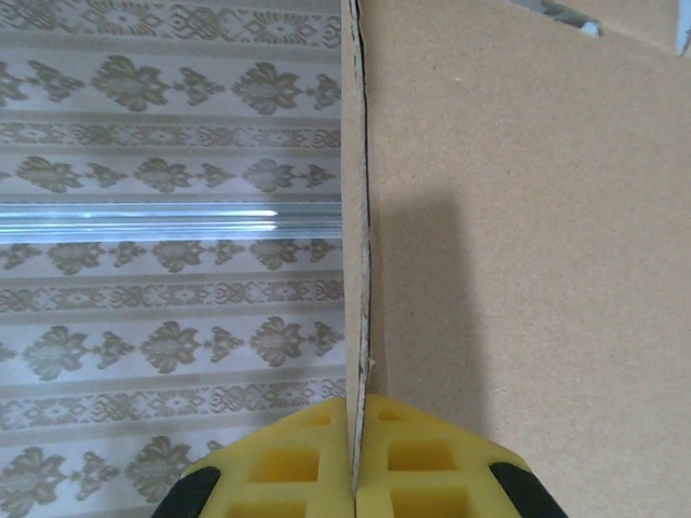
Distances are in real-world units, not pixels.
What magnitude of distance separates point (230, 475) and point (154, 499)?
1.636 ft

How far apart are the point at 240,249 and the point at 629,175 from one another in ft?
1.704

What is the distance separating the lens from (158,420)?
0.497 metres

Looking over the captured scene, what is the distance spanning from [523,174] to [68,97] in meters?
0.462

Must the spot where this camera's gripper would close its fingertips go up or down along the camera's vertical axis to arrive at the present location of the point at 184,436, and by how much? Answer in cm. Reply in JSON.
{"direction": "down", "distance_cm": 17.4}

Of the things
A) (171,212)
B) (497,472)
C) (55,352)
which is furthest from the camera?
(171,212)

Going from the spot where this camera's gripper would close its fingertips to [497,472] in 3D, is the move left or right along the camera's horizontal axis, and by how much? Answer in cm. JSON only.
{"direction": "right", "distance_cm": 2.1}

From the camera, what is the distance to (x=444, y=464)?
7.0cm

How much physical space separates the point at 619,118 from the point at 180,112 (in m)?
0.424

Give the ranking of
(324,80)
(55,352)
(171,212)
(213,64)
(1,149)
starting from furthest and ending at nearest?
(171,212) → (55,352) → (1,149) → (324,80) → (213,64)

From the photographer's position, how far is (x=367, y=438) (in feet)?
0.234

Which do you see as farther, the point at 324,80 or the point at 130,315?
the point at 130,315

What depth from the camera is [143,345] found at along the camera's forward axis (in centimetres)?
53.4

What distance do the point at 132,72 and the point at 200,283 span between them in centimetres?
27.7

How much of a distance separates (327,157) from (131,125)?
23.1 cm

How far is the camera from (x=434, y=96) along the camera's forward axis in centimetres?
15.3

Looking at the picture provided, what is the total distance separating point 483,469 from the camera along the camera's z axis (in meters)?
0.062

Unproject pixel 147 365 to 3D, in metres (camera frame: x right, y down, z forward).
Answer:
(-0.252, 0.133, 0.524)

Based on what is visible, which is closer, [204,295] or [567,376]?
[567,376]

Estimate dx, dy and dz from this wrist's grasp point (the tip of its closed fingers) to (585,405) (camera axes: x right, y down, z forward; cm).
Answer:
(8.4, 1.7, 5.7)

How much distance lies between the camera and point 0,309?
53.0 cm

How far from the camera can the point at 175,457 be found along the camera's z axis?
0.481 metres

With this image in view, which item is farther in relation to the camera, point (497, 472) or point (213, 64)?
point (213, 64)

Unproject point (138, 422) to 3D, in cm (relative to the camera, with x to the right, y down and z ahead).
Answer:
(-24.8, 19.3, 49.3)

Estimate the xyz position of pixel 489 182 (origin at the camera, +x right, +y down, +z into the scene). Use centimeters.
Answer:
(5.2, -2.8, 15.4)

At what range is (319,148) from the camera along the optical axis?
532 millimetres

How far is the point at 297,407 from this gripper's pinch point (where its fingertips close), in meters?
0.463
